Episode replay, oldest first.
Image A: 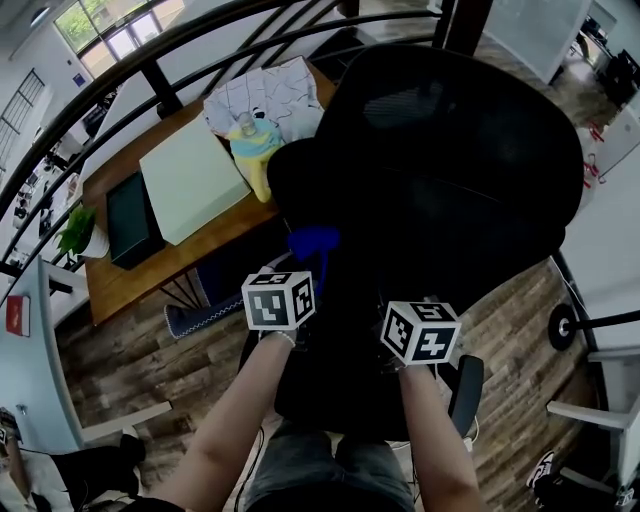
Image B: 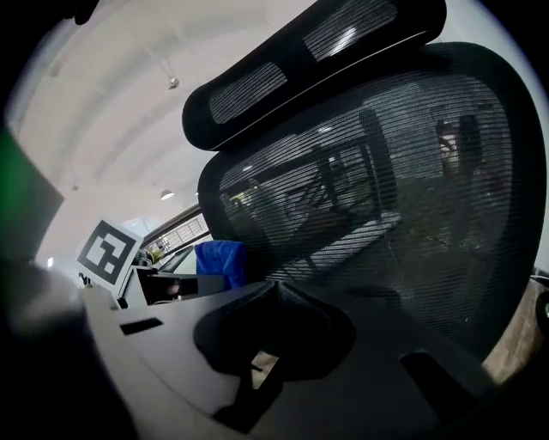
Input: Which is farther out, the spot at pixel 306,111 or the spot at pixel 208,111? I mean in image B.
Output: The spot at pixel 208,111
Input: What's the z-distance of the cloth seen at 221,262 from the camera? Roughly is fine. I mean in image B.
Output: Roughly 7 inches
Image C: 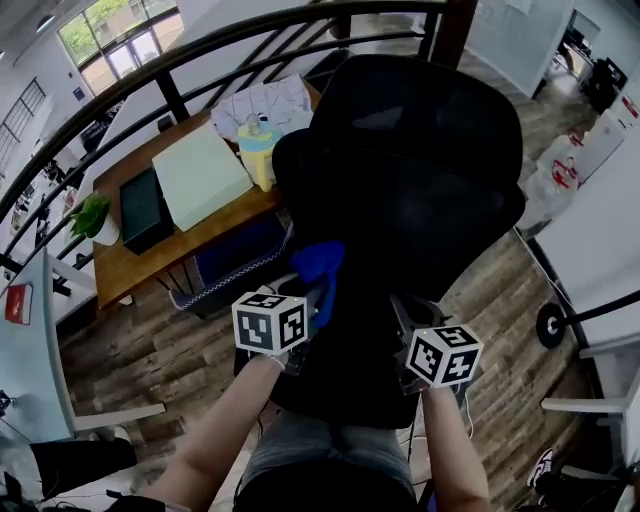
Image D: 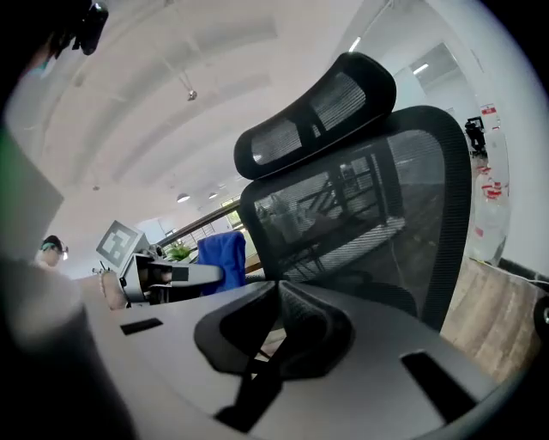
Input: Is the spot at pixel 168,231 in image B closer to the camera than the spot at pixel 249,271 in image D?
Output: No
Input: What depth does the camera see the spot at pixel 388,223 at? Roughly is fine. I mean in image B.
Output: Roughly 4 inches
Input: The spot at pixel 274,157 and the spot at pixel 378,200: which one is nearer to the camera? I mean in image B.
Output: The spot at pixel 378,200
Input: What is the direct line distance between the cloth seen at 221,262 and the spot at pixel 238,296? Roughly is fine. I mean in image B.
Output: Roughly 5 inches
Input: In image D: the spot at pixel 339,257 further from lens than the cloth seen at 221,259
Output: Yes
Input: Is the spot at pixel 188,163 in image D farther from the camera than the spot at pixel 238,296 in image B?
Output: Yes
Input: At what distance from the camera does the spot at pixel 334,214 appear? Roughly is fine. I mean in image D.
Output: Roughly 10 inches
